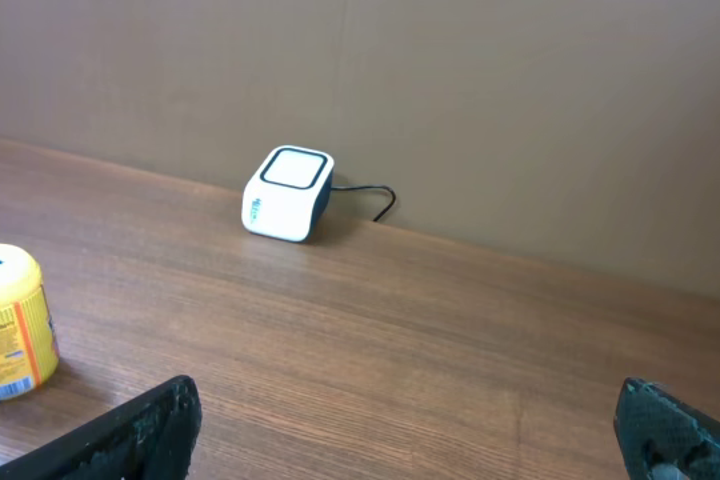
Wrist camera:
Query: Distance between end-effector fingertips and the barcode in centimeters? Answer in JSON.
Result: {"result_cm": 32.2}
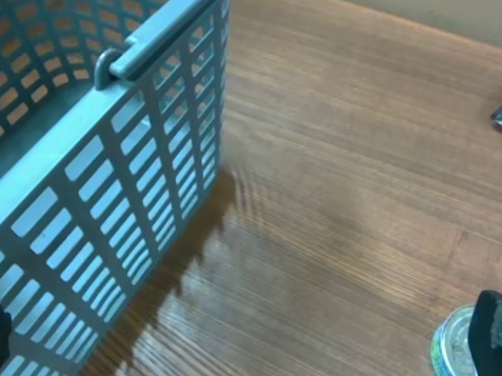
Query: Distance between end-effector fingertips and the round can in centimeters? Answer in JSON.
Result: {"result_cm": 33.8}
